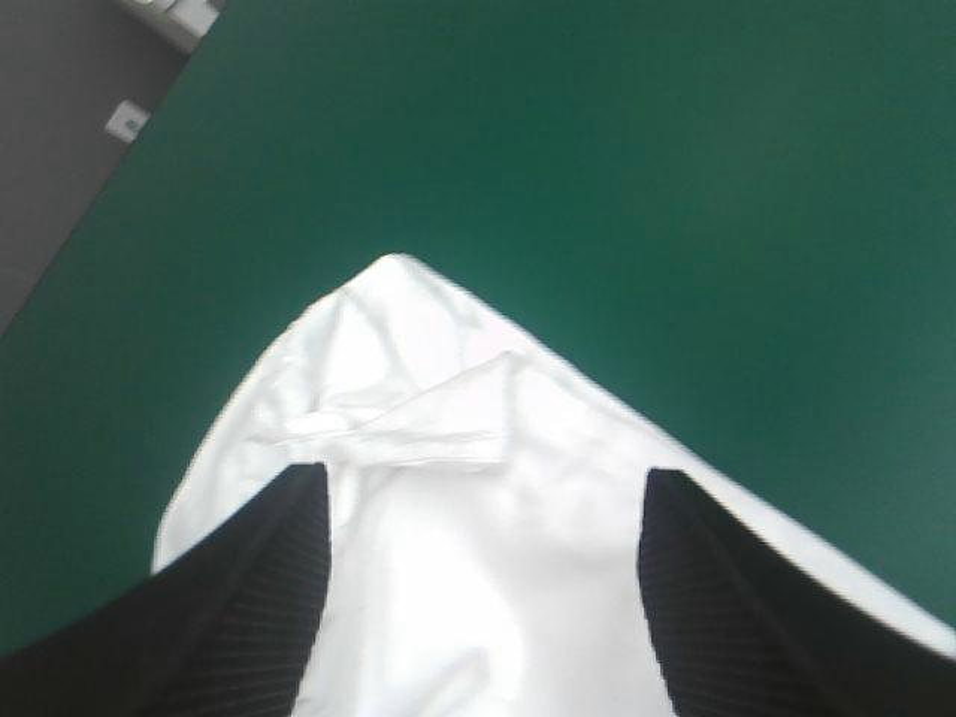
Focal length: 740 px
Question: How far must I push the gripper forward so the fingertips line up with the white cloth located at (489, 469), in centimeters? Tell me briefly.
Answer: 16 centimeters in the pointing direction.

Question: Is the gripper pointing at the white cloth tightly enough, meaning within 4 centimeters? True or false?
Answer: false

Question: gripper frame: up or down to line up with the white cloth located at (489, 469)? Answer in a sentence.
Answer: Move down.

